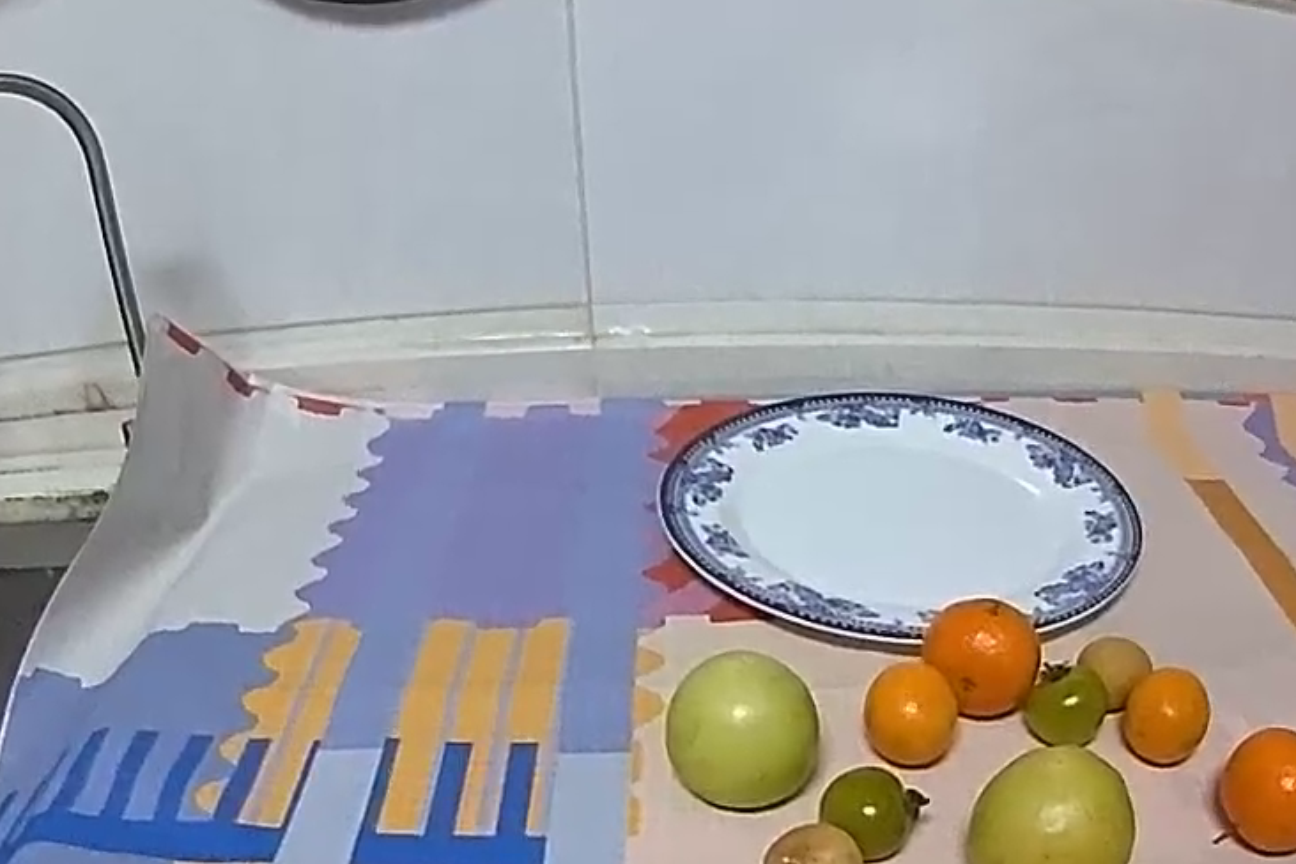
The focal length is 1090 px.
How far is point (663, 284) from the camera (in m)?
0.572
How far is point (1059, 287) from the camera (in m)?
0.558
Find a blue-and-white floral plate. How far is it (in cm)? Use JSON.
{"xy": [852, 519], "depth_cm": 49.1}
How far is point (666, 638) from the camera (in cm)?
42.6
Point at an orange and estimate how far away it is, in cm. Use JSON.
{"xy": [979, 638], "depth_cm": 35.8}
